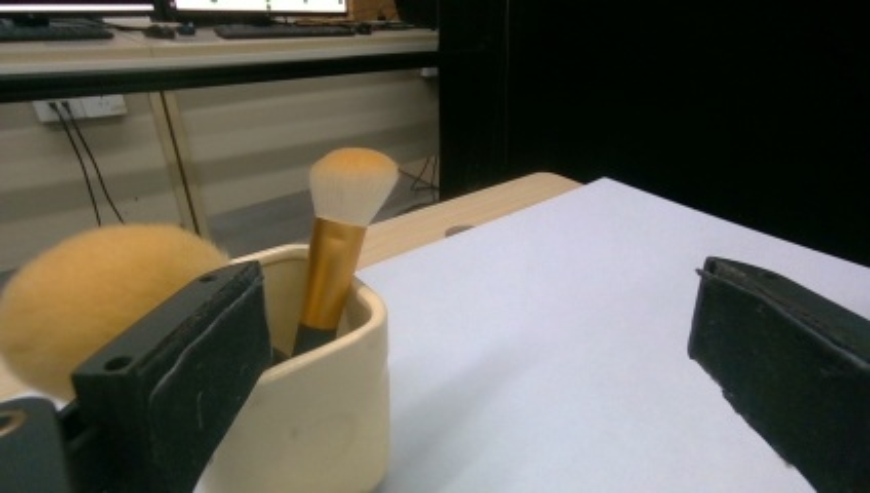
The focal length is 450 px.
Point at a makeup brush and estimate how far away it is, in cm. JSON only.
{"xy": [109, 272], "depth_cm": 9.3}
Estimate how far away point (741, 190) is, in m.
0.971
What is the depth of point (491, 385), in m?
0.292
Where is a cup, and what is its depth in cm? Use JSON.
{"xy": [306, 440], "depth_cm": 17.0}
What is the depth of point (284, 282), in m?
0.223
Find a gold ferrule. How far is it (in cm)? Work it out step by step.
Pixel: (337, 239)
Edge pixels: (319, 326), (340, 224)
Apparent size = sqrt((340 - 319)^2 + (326 - 224)^2) = 104 px
Real size: about 4.4 cm
Distance from the camera = focal length * real size / apparent size = 450 * 4.4 / 104 = 19.0 cm
